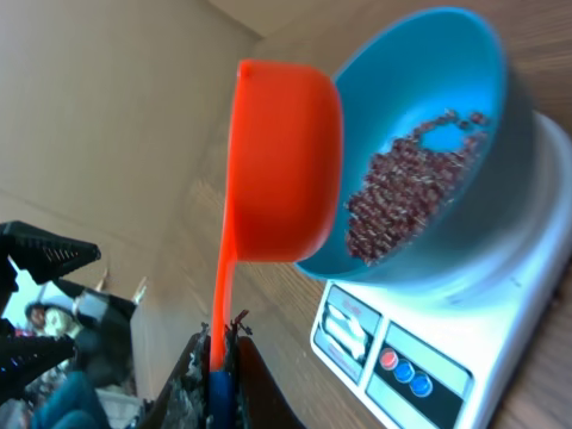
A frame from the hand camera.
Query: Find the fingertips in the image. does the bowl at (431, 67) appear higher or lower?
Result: The bowl at (431, 67) is higher in the image.
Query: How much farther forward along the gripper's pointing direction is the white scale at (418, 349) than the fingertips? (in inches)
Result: Estimated 4.4 inches.
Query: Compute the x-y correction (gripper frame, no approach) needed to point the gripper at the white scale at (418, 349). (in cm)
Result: The gripper should go 11.5 centimetres to the right and 10.5 centimetres down.
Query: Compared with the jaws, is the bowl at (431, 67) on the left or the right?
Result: Right, that's it.
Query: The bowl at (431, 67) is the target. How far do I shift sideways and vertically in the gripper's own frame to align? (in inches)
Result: The in-plane displacement from the gripper axis to the bowl at (431, 67) amounts to 5.1 inches to the right and 2.1 inches up.
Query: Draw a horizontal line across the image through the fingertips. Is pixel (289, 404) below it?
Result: Yes.
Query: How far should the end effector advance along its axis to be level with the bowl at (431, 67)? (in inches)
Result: Approx. 7.7 inches.
